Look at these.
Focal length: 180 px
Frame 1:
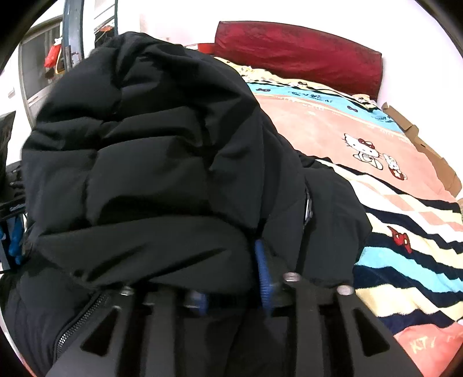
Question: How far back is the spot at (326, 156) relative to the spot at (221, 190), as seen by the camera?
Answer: 30.9 centimeters.

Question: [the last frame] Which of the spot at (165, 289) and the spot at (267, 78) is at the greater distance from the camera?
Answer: The spot at (267, 78).

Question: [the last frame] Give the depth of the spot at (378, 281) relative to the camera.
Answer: 16.0 centimeters.

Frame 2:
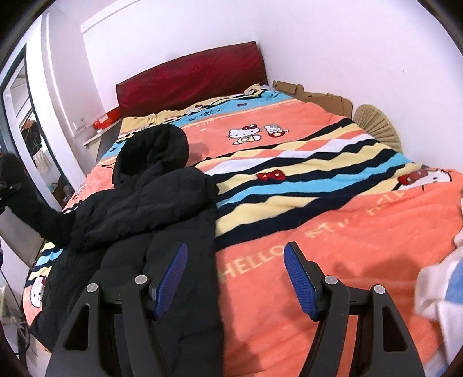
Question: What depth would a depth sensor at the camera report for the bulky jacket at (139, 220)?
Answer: 31.9 centimeters.

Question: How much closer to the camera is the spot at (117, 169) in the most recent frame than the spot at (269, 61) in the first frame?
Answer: 58.9 centimeters.

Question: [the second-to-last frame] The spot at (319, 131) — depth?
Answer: 53.4 centimeters.

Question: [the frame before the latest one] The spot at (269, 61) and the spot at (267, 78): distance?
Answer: 25.5 centimeters.

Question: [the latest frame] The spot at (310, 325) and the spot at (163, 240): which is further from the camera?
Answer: The spot at (163, 240).

